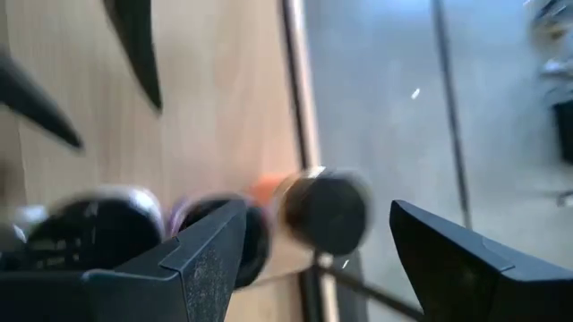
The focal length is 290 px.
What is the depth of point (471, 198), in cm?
170.4
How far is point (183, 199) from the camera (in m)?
0.219
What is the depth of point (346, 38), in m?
1.386
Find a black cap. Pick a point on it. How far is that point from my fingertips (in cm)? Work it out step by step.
Where the fingertips would meet: pixel (320, 210), depth ≈ 10.9 cm
Black cap: pixel (325, 205), depth ≈ 14.6 cm
Forward = object depth - fingertip depth = 14.6 - 10.9 = 3.7 cm
Right of the fingertips ≈ 0.6 cm
Down from the fingertips ≈ 0.4 cm
Total distance = √(forward² + right² + down²) = √(3.7² + 0.6² + 0.4²) = 3.8 cm
